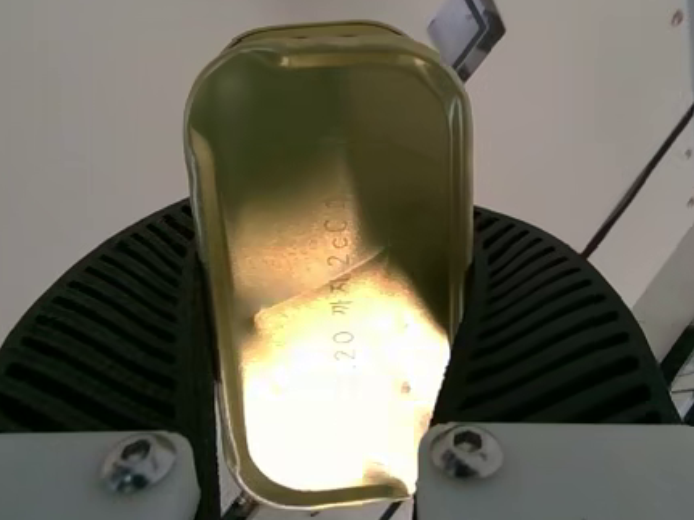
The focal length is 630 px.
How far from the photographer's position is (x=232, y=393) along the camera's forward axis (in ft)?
0.389

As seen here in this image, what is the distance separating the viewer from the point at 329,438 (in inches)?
4.83

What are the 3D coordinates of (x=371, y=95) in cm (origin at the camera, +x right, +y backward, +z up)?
(0.4, -10.0, 2.7)

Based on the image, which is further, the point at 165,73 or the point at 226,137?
the point at 165,73

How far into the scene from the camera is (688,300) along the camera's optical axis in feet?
3.761

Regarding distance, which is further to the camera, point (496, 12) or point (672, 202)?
point (672, 202)

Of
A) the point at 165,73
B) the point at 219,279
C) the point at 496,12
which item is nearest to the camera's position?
the point at 219,279

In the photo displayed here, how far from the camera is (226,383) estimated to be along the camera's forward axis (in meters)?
0.118

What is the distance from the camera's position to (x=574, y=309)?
97mm

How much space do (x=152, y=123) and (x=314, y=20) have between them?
9.5 centimetres

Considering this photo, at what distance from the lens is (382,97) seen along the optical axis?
0.328 feet

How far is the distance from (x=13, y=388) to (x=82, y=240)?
0.739 ft

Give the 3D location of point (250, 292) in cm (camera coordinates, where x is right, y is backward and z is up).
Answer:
(-1.7, -11.1, -0.5)

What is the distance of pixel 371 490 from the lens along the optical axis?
127mm

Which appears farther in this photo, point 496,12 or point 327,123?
point 496,12

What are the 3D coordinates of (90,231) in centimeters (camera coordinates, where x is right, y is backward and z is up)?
(-11.7, -29.5, 1.4)

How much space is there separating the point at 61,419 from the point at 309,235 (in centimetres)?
4.6

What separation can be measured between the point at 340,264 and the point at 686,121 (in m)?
0.720

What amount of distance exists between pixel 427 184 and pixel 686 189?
2.745ft

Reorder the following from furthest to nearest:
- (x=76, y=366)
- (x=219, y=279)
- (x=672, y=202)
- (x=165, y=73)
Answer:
1. (x=672, y=202)
2. (x=165, y=73)
3. (x=219, y=279)
4. (x=76, y=366)

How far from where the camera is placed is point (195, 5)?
0.872ft

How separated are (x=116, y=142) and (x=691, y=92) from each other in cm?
63.6

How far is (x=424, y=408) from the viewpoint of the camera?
121 millimetres
